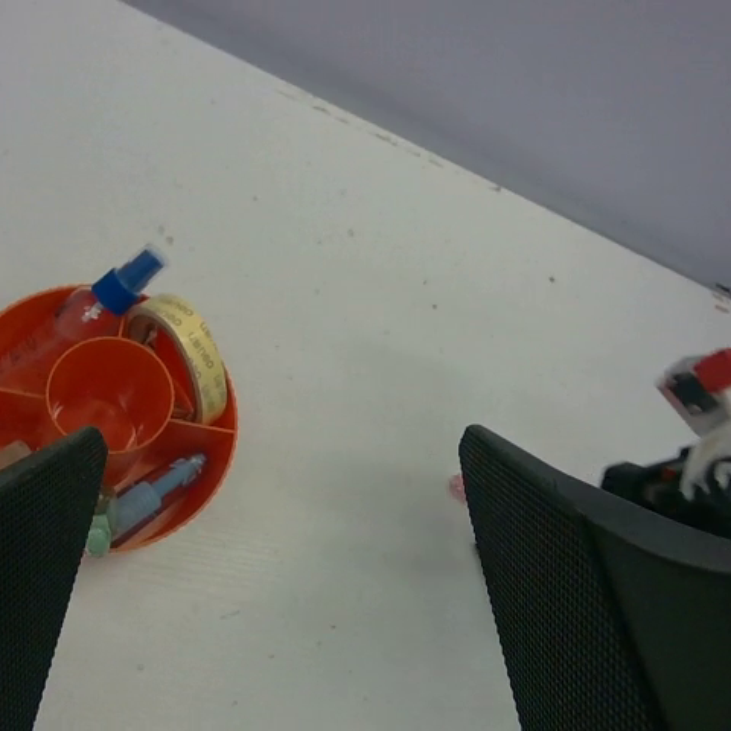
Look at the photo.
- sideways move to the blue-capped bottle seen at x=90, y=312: left 4.3 inches
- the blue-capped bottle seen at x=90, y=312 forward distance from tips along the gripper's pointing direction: 6.2 inches
